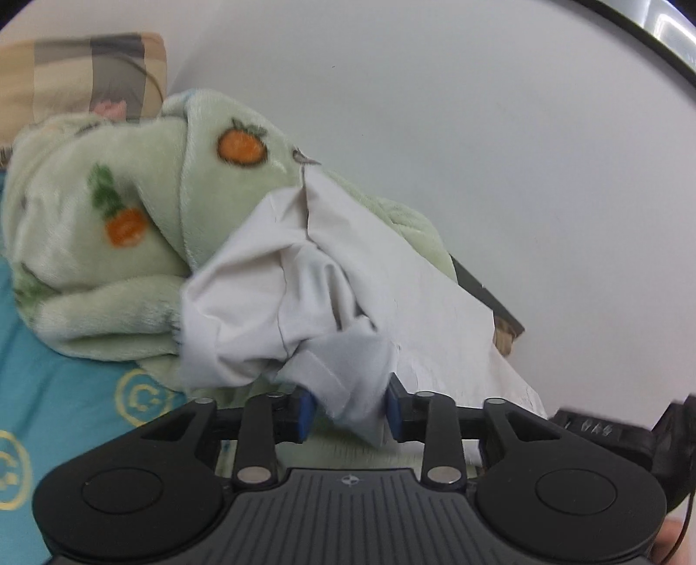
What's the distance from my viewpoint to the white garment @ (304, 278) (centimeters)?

13.7 cm

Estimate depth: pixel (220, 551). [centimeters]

3.8 cm

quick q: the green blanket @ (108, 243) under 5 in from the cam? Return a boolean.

False

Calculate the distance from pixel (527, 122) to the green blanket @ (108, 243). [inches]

20.0 in

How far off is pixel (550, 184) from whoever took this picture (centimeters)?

33.8 cm

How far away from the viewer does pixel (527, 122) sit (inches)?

13.1 in

